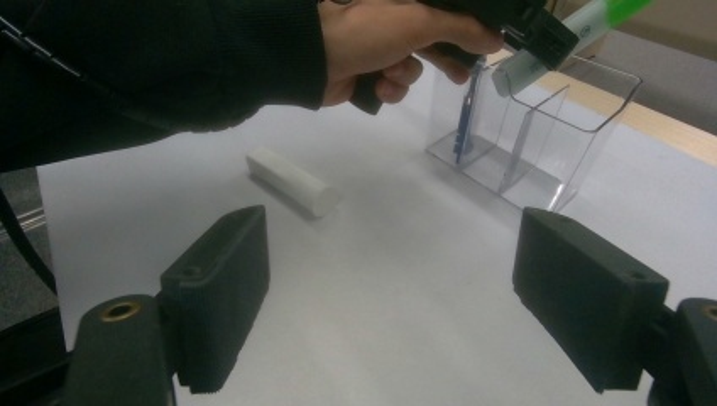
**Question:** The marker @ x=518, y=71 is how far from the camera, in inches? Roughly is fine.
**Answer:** Depth: 10 inches.

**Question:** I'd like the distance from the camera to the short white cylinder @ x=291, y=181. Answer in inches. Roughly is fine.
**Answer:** 11 inches.

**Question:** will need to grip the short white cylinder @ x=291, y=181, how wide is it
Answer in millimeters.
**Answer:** It measures about 25 millimeters.

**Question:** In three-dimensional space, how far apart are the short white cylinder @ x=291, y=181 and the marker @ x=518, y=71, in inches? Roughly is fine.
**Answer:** Straight line: 7 inches.

